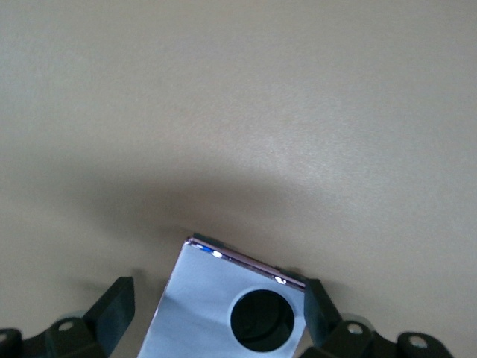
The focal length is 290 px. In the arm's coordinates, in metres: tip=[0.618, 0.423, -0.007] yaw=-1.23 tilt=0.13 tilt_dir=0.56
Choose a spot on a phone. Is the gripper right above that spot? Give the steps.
Phone: at (229, 305)
Spot straight below the gripper: (221, 285)
Gap right in the image ≈ 0.005 m
Gap up in the image ≈ -0.004 m
Image right, in the arm's axes = (cos(yaw), sin(yaw)) = (cos(-1.23), sin(-1.23)) = (0.334, -0.942)
Image up, in the arm's axes = (-sin(yaw), cos(yaw)) = (0.942, 0.334)
Move = gap right × image right + gap up × image up = 0.005 × (0.334, -0.942) + (-0.004) × (0.942, 0.334) = (-0.002, -0.006) m
New position = tip + move = (0.618, 0.423) + (-0.002, -0.006) = (0.616, 0.417) m
Distance to move = √((-0.002)² + (-0.006)²) = 0.006 m
Lined up (within 0.02 m)? 0.006 < 0.02, so yes
